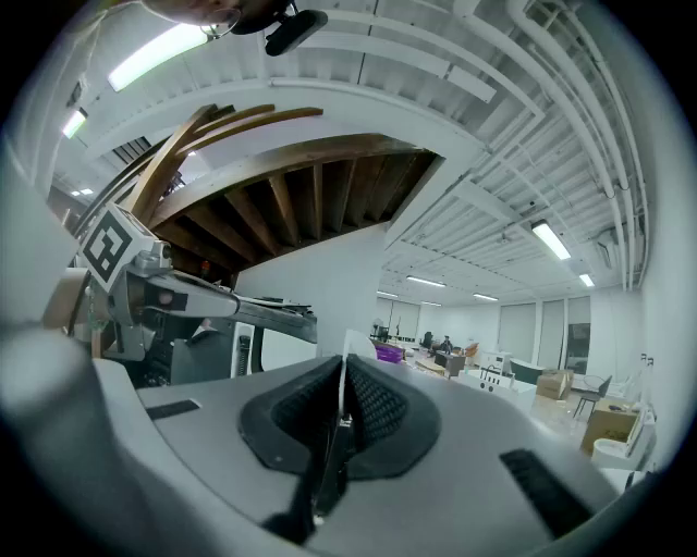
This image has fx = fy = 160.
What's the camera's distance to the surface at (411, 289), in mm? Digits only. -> 4587
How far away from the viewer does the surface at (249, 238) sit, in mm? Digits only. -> 1494
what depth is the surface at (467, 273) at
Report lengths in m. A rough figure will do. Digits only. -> 3.42
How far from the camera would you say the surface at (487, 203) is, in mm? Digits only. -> 1355
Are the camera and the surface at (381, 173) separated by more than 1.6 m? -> no
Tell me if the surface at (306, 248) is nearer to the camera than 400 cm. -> yes
